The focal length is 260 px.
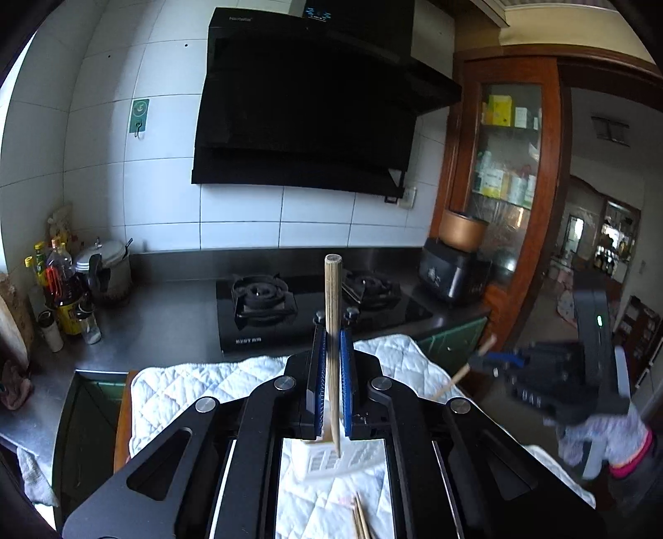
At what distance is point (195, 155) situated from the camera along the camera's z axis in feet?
2.38

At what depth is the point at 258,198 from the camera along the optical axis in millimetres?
947

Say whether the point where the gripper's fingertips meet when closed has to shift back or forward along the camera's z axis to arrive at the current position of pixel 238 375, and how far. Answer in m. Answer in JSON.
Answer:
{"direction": "forward", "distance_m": 0.374}

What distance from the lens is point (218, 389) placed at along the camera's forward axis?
0.46 meters

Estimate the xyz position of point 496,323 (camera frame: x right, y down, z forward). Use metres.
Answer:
(0.775, 0.262, 1.030)

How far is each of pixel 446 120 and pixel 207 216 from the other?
51.35 inches

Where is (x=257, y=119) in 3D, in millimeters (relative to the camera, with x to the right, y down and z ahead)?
(-264, -508, 737)

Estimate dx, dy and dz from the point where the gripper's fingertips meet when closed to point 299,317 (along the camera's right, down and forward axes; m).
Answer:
(-0.112, 0.123, 0.679)

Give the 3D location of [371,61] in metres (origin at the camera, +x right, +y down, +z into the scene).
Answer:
(0.119, -0.661, 0.614)

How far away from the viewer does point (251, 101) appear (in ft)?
2.29

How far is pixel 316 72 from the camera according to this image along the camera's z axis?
70.8 cm

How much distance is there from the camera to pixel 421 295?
1.07 metres

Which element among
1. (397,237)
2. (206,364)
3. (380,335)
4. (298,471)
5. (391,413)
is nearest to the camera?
(391,413)

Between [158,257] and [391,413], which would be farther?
[158,257]

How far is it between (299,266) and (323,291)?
180 millimetres

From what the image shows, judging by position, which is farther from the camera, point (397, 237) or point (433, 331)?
point (397, 237)

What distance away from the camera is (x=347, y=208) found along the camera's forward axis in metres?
1.13

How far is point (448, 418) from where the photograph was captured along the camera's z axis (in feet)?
0.21

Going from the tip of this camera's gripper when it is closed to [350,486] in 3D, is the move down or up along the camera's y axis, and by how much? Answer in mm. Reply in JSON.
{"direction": "down", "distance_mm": 321}

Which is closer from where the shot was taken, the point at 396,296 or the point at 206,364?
the point at 206,364

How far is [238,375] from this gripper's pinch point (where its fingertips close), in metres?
0.47

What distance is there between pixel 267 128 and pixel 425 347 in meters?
0.96

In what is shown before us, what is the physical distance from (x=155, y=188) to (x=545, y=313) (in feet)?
13.99

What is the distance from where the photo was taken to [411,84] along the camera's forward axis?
718 millimetres

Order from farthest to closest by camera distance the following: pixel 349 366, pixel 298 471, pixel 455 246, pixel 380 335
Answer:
pixel 455 246
pixel 380 335
pixel 298 471
pixel 349 366

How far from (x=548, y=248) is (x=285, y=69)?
1305mm

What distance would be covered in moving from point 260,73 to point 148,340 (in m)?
0.91
